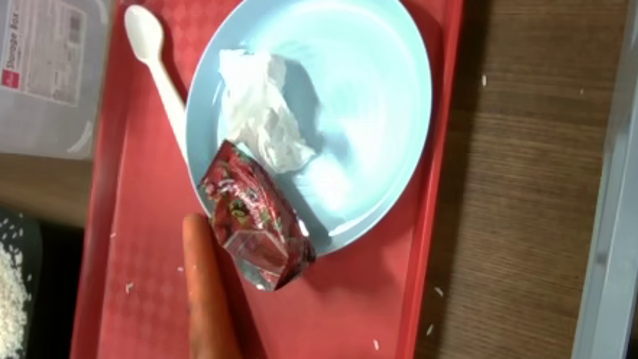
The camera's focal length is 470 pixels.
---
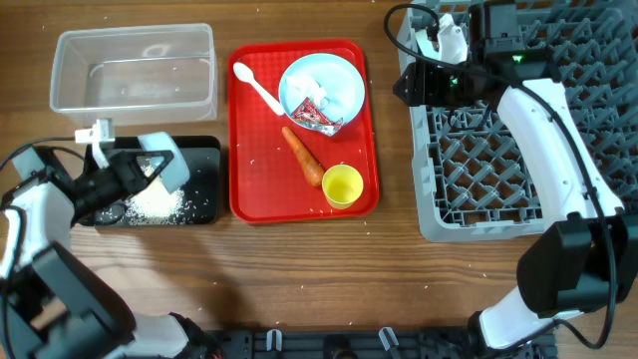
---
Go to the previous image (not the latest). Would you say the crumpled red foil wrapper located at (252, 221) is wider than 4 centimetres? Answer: Yes
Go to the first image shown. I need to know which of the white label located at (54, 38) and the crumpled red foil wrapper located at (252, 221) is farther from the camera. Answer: The white label
